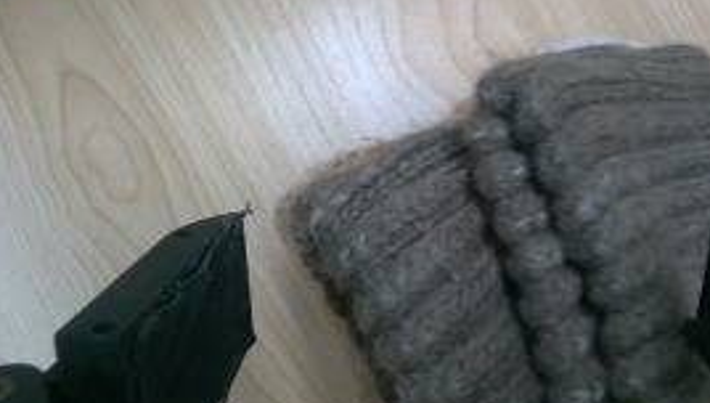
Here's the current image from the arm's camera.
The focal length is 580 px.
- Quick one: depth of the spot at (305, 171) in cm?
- 17.9 centimetres
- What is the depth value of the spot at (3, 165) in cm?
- 17.8 centimetres
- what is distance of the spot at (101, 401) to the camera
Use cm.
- 6.7 centimetres
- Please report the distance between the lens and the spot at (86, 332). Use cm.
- 6.6 centimetres
